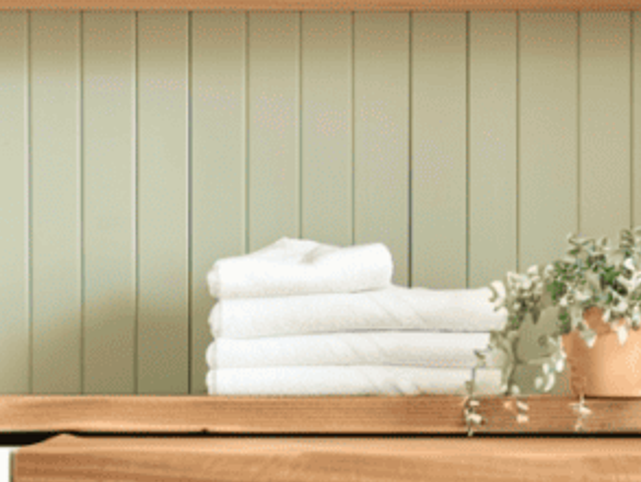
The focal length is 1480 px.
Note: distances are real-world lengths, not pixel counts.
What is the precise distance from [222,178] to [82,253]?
0.23 metres

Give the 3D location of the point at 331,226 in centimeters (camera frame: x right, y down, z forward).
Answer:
(1, -2, 216)

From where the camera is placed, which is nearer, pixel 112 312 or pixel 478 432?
pixel 478 432

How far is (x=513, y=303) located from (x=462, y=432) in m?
0.17

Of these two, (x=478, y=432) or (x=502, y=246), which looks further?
(x=502, y=246)

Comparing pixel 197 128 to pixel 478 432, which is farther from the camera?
pixel 197 128

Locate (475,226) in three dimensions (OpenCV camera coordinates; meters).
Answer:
(0.23, -0.02, 2.17)

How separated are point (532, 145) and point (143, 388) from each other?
670 mm

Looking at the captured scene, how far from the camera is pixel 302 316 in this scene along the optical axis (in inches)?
73.3

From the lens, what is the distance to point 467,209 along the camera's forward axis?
2.17 m

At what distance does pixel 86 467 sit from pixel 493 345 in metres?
0.52

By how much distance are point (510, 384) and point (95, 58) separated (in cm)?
76

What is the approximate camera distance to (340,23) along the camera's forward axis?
2.18 metres

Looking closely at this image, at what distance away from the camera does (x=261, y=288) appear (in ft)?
6.13

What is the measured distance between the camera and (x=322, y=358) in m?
1.86

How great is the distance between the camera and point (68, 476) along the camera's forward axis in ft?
5.12

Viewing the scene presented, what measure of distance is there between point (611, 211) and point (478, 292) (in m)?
0.37

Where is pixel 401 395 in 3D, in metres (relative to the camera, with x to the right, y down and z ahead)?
(0.10, 0.19, 1.81)

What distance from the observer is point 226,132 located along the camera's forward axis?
2.16 metres

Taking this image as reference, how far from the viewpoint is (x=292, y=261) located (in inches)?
76.5

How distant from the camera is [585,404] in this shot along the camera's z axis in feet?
5.64
